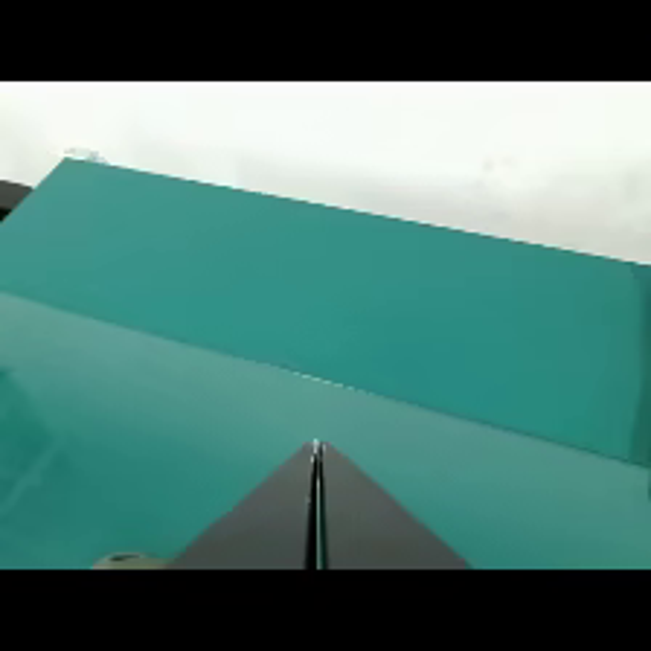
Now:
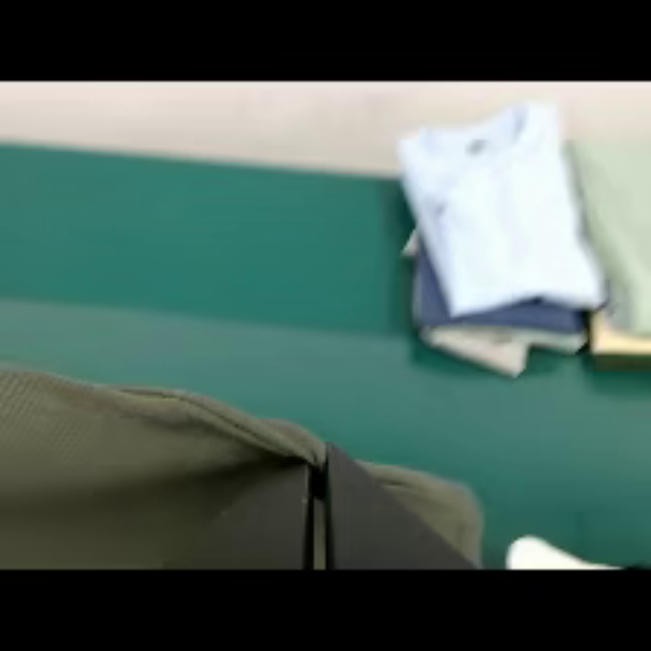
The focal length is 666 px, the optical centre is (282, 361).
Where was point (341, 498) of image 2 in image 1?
on the gripper
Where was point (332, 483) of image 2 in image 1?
on the gripper
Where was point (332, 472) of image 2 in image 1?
on the gripper
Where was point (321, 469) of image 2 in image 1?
on the gripper
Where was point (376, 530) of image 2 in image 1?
on the gripper
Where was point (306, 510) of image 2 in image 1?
on the gripper
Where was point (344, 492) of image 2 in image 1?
on the gripper
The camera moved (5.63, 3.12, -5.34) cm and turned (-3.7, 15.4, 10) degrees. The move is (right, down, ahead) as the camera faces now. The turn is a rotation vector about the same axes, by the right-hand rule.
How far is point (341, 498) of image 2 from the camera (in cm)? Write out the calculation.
In image 1: it moves with the camera, so can't triangulate
Depth: about 13.5 cm
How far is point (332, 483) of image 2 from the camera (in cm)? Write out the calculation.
In image 1: it moves with the camera, so can't triangulate
Depth: about 14.3 cm
